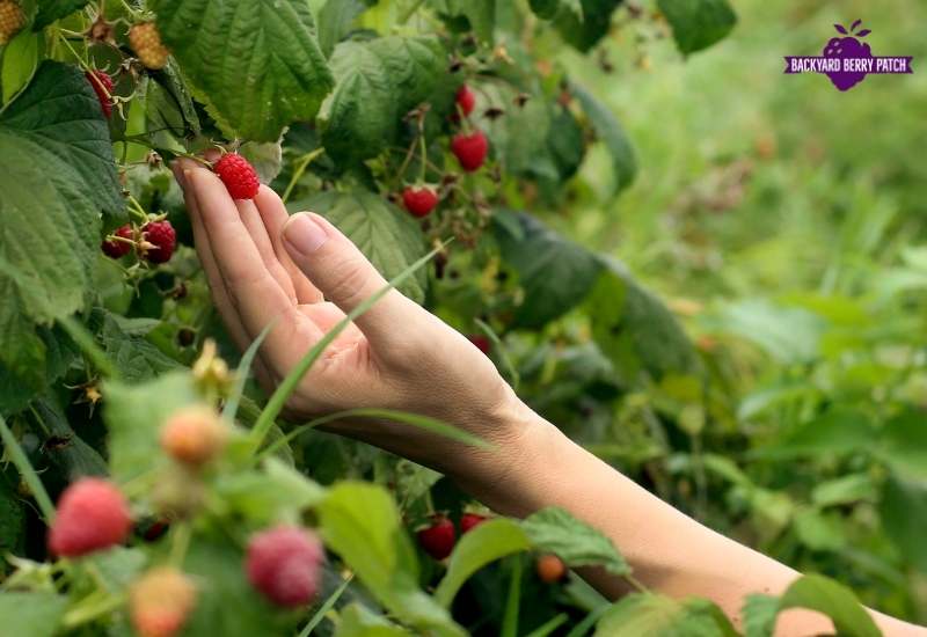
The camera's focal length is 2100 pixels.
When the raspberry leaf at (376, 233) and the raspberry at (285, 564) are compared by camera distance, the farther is the raspberry leaf.
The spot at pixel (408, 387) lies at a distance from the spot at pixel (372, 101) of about 161 mm.
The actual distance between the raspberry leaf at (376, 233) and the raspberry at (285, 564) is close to 415 mm.
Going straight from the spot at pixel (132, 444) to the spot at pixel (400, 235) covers 408 mm.
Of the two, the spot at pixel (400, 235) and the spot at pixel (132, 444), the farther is the spot at pixel (400, 235).
